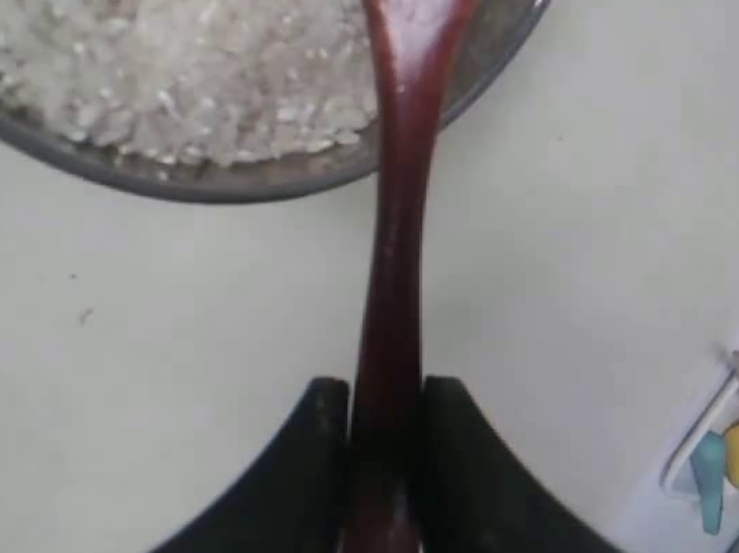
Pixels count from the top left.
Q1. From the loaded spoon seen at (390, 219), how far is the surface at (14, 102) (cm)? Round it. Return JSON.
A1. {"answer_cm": 6}

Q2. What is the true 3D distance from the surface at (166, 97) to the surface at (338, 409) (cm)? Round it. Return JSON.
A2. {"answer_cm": 6}

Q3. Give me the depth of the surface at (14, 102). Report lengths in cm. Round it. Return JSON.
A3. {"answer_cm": 10}

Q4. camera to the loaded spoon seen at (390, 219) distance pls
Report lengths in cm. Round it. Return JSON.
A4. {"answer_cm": 10}

